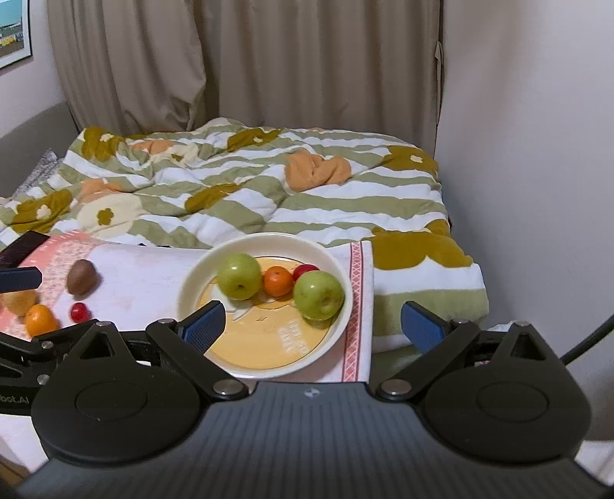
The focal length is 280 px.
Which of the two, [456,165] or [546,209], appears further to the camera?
[456,165]

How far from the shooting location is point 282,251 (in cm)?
37.9

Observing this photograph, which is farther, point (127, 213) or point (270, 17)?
point (270, 17)

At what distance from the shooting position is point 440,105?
1094mm

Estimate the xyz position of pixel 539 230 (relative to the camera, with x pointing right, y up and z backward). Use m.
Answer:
(0.527, 0.013, -0.506)

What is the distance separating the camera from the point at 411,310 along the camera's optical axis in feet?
0.400

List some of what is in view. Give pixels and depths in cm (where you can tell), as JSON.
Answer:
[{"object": "brown kiwi", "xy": [81, 276], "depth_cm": 32.1}, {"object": "cream cartoon-print plate", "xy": [269, 355], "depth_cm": 27.6}, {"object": "small orange mandarin", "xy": [278, 281], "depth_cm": 32.2}, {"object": "red cherry tomato", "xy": [304, 270]}]

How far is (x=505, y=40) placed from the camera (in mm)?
509

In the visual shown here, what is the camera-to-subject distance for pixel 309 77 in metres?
1.213

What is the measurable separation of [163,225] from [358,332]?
0.677 meters

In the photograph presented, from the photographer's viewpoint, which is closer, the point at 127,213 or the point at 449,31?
the point at 127,213

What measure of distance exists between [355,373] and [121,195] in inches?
36.58

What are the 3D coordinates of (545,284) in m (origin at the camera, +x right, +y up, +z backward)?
(0.519, -0.107, -0.469)

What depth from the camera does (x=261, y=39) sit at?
1106 mm

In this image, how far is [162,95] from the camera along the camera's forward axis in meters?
1.214

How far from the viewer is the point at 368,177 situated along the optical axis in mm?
895

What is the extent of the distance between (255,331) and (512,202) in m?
0.704

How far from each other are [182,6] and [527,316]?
169.5cm
